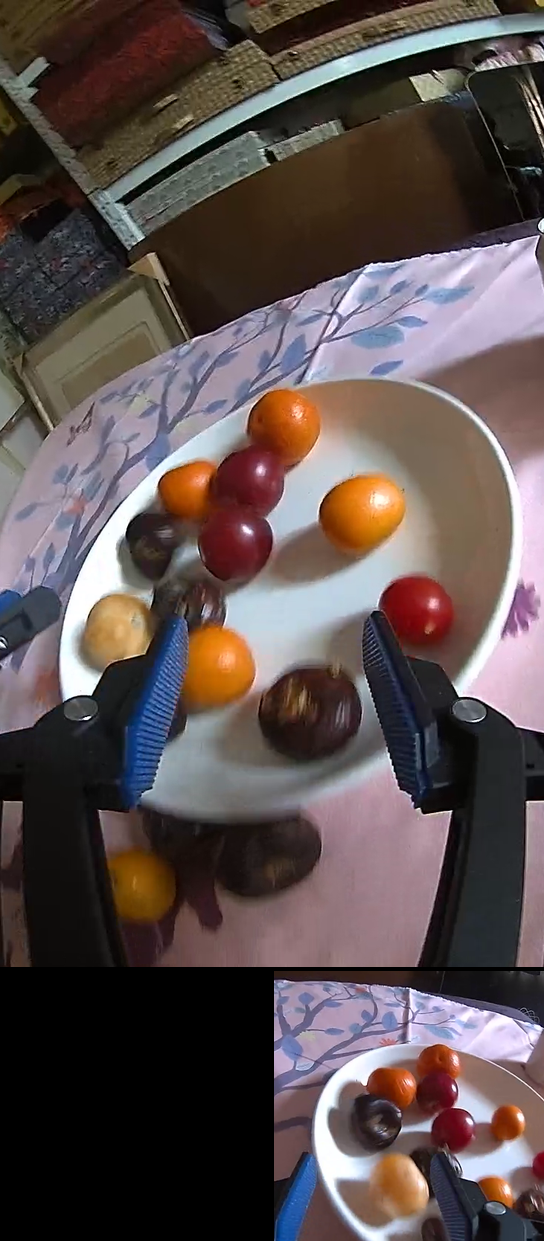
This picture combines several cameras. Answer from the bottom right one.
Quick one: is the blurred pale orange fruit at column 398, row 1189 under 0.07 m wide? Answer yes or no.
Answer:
yes
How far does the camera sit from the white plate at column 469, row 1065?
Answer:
0.296 m
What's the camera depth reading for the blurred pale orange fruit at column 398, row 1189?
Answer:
0.150 m
